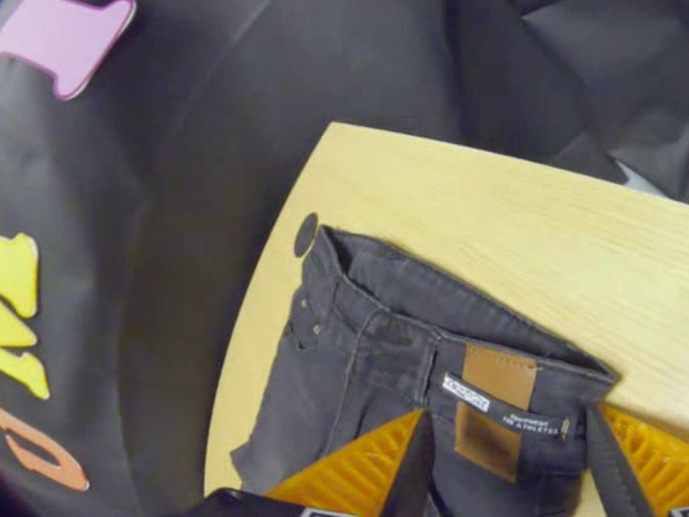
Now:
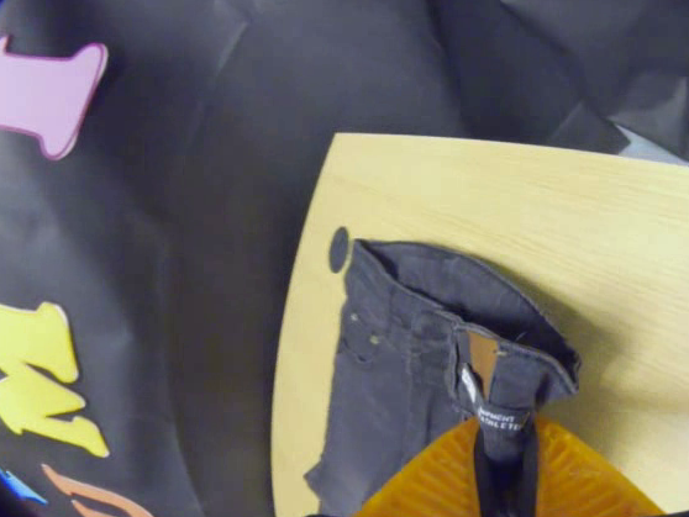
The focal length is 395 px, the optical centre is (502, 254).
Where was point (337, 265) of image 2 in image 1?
[300, 250]
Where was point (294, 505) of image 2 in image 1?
[218, 480]
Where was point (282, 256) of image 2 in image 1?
[255, 233]
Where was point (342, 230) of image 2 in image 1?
[313, 215]
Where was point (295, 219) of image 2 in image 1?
[276, 199]
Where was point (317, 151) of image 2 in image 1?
[310, 136]
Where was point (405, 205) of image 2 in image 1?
[372, 200]
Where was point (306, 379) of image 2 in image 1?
[250, 359]
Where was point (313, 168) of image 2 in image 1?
[302, 152]
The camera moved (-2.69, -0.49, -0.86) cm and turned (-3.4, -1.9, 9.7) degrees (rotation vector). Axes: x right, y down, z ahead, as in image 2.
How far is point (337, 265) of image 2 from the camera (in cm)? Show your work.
Same point in image 1: (300, 250)
Lens distortion: too large to triangulate
Depth by eye ≈ 42.8 cm
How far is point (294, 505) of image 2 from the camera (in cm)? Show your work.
Same point in image 1: (218, 480)
Lens distortion: too large to triangulate
Depth by eye ≈ 48.2 cm
